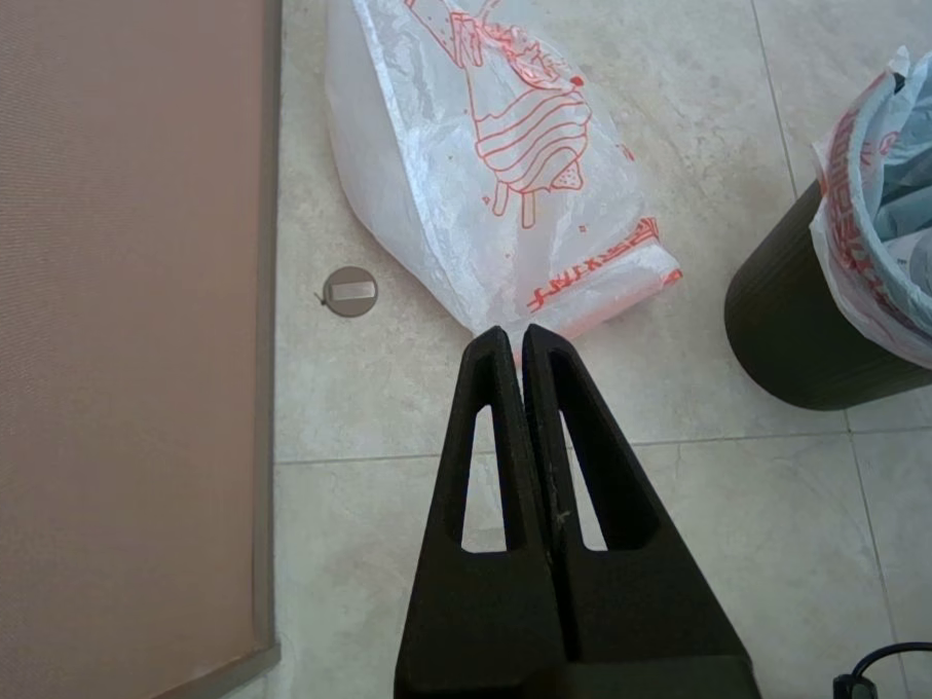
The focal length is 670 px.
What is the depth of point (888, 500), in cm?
69.2
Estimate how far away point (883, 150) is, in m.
0.533
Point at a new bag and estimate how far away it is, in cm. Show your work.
Position in the image: (502, 174)
Endpoints: (357, 217), (602, 94)
Span in the image = √((602 − 357)² + (217 − 94)²) = 274 px
Actual span ≈ 29.8 cm
Distance from the camera = focal length × actual span / span in the image = 670 × 29.8 / 274 = 72.9 cm
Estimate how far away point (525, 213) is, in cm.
67.7
